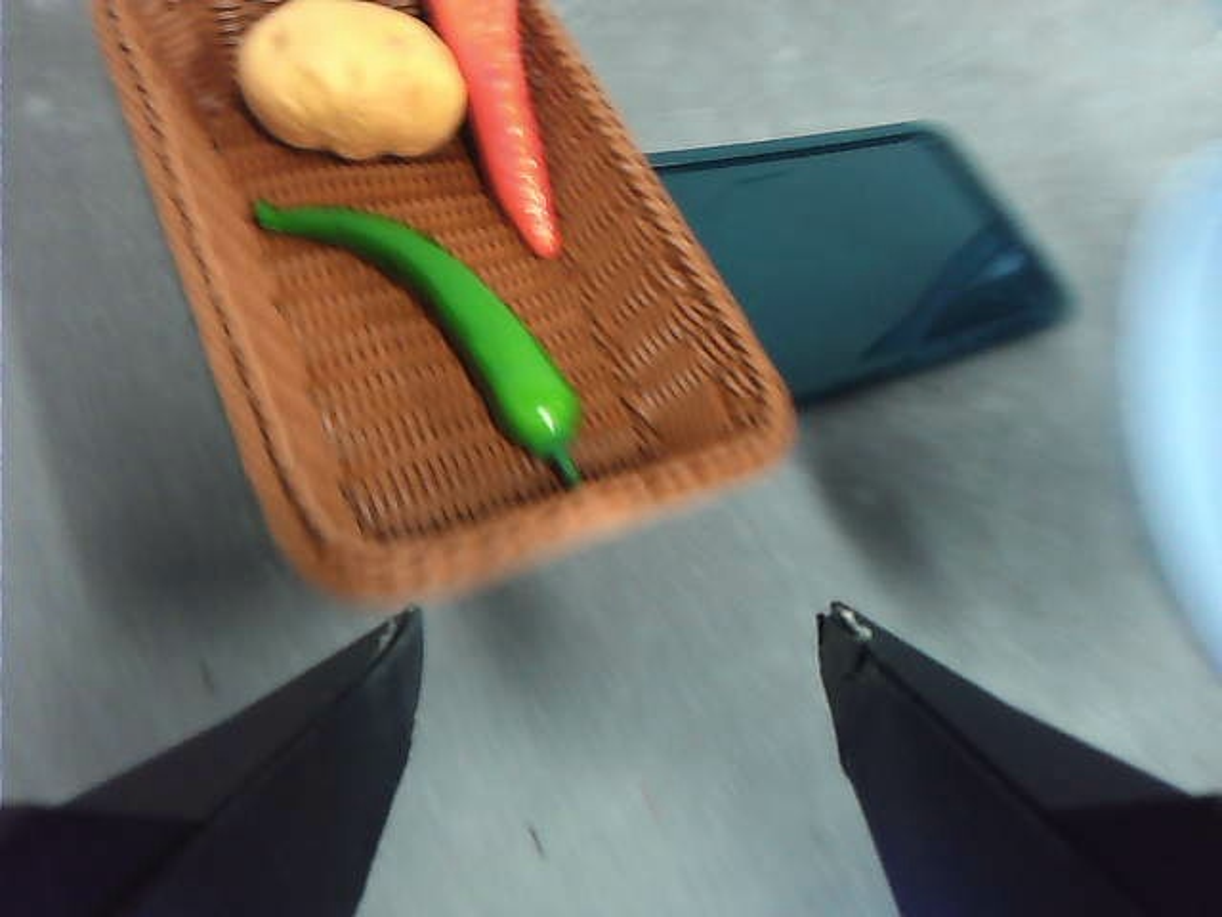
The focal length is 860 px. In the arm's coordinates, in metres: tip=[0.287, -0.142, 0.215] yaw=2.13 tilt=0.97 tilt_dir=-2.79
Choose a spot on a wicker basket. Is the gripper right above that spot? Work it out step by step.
Wicker basket: pixel (251, 409)
Going straight down, the gripper lands at: (455, 880)
Offset right in the picture ≈ -0.086 m
Offset up in the picture ≈ 0.123 m
Picture right, in the arm's axes = (cos(yaw), sin(yaw)) = (cos(2.13), sin(2.13)) = (-0.531, 0.848)
Picture up, in the arm's axes = (-sin(yaw), cos(yaw)) = (-0.848, -0.531)
Move = offset right × picture right + offset up × picture up = -0.086 × (-0.531, 0.848) + 0.123 × (-0.848, -0.531) = (-0.059, -0.138) m
Target = tip + move = (0.287, -0.142) + (-0.059, -0.138) = (0.228, -0.280) m
Length of the move = √((-0.059)² + (-0.138)²) = 0.150 m
Lined up (within 0.02 m)? 0.150 ≥ 0.02, so no
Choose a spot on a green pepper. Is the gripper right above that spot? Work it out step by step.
Green pepper: pixel (461, 325)
Going straight down, the gripper lands at: (455, 880)
Offset right in the picture ≈ -0.024 m
Offset up in the picture ≈ 0.193 m
Picture right, in the arm's axes = (cos(yaw), sin(yaw)) = (cos(2.13), sin(2.13)) = (-0.531, 0.848)
Picture up, in the arm's axes = (-sin(yaw), cos(yaw)) = (-0.848, -0.531)
Move = offset right × picture right + offset up × picture up = -0.024 × (-0.531, 0.848) + 0.193 × (-0.848, -0.531) = (-0.151, -0.123) m
Target = tip + move = (0.287, -0.142) + (-0.151, -0.123) = (0.136, -0.265) m
Length of the move = √((-0.151)² + (-0.123)²) = 0.195 m
Lined up (within 0.02 m)? 0.195 ≥ 0.02, so no
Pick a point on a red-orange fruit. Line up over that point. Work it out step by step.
Red-orange fruit: pixel (501, 119)
Going straight down, the gripper lands at: (455, 880)
Offset right in the picture ≈ -0.019 m, after correcting for the viewing angle (in raw pixels, the point is right of the landing spot)
Offset up in the picture ≈ 0.306 m
Picture right, in the arm's axes = (cos(yaw), sin(yaw)) = (cos(2.13), sin(2.13)) = (-0.531, 0.848)
Picture up, in the arm's axes = (-sin(yaw), cos(yaw)) = (-0.848, -0.531)
Move = offset right × picture right + offset up × picture up = -0.019 × (-0.531, 0.848) + 0.306 × (-0.848, -0.531) = (-0.249, -0.179) m
Target = tip + move = (0.287, -0.142) + (-0.249, -0.179) = (0.038, -0.321) m
Length of the move = √((-0.249)² + (-0.179)²) = 0.307 m
Lined up to begin with (within 0.02 m)? 0.307 ≥ 0.02, so no
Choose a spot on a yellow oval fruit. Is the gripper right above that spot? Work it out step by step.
Yellow oval fruit: pixel (354, 79)
Going straight down, the gripper lands at: (455, 880)
Offset right in the picture ≈ -0.082 m
Offset up in the picture ≈ 0.288 m
Picture right, in the arm's axes = (cos(yaw), sin(yaw)) = (cos(2.13), sin(2.13)) = (-0.531, 0.848)
Picture up, in the arm's axes = (-sin(yaw), cos(yaw)) = (-0.848, -0.531)
Move = offset right × picture right + offset up × picture up = -0.082 × (-0.531, 0.848) + 0.288 × (-0.848, -0.531) = (-0.201, -0.222) m
Target = tip + move = (0.287, -0.142) + (-0.201, -0.222) = (0.086, -0.364) m
Length of the move = √((-0.201)² + (-0.222)²) = 0.299 m
Lined up (within 0.02 m)? 0.299 ≥ 0.02, so no
